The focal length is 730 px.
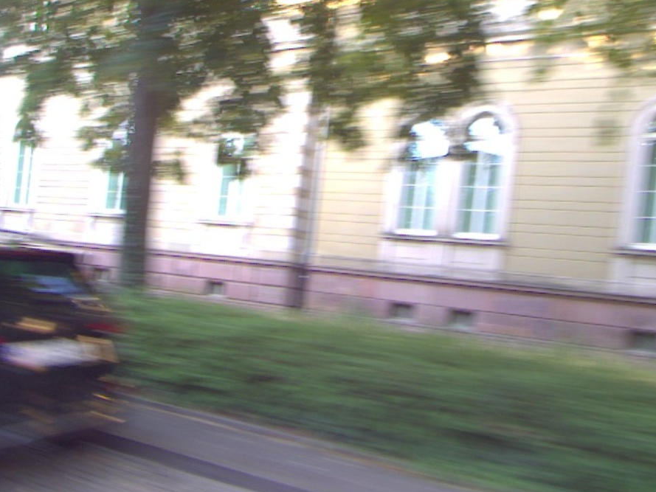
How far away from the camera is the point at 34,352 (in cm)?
461

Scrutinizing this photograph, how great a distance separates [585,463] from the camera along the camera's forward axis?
4743 millimetres

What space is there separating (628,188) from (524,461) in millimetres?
13491

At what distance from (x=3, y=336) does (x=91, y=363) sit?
626mm

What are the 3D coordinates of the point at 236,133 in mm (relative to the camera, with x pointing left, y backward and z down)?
(1331, -11002, -1578)

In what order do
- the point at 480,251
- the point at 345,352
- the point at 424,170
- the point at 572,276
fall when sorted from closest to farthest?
the point at 345,352, the point at 424,170, the point at 572,276, the point at 480,251

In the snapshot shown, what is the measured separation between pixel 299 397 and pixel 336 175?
51.3 feet

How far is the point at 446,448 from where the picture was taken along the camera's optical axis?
5318 millimetres

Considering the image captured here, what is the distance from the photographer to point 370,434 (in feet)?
18.9

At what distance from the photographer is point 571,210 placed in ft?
58.0

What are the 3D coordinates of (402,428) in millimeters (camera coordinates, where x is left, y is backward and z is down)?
(-581, -5527, 1358)

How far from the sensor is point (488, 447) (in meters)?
5.44

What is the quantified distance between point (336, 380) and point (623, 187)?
43.7 ft

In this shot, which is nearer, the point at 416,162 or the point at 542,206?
the point at 416,162

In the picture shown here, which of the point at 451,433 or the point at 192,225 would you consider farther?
the point at 192,225

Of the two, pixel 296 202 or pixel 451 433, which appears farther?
pixel 296 202

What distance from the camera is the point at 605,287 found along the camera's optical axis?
17001 mm

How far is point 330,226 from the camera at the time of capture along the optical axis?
2140cm

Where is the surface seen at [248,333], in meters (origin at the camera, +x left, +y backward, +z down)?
(0.73, -6.76, 0.79)

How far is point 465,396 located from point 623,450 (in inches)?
47.1

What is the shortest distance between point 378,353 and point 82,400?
2.81 m

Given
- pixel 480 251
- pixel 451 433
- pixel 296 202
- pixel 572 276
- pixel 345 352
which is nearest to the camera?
pixel 451 433

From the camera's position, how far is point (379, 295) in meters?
20.1
